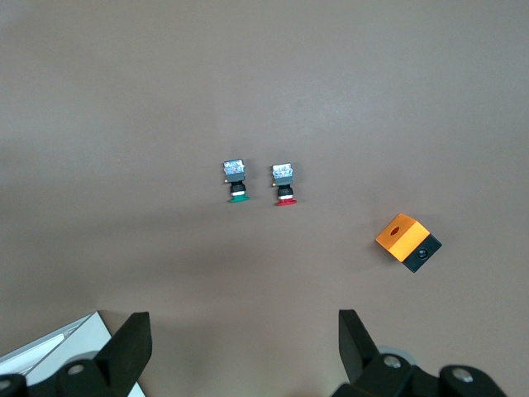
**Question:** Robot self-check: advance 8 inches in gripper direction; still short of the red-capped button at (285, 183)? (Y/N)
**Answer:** Y.

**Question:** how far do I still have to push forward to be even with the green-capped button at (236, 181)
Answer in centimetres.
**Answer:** Around 44.6 centimetres to go.

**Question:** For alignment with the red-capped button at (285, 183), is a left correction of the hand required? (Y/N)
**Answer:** N.

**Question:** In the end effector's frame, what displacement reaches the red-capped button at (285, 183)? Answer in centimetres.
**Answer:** Move 5.0 centimetres right, 4.0 centimetres up and 43.6 centimetres forward.

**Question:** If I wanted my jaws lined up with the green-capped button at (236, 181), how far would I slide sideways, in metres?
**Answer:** About 0.041 metres left, I think.

